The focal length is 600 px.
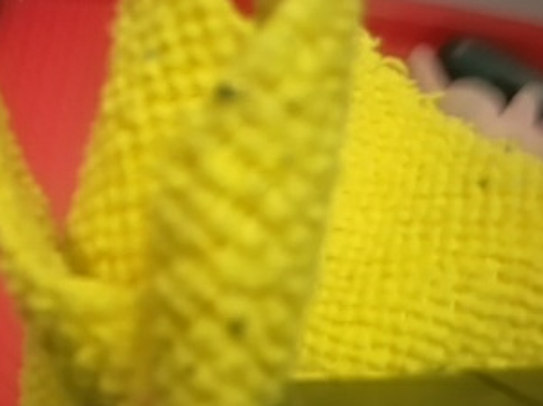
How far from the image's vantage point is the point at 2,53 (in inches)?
11.73

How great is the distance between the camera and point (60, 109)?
0.295m

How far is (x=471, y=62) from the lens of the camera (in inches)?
12.77

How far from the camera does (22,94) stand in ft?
0.964
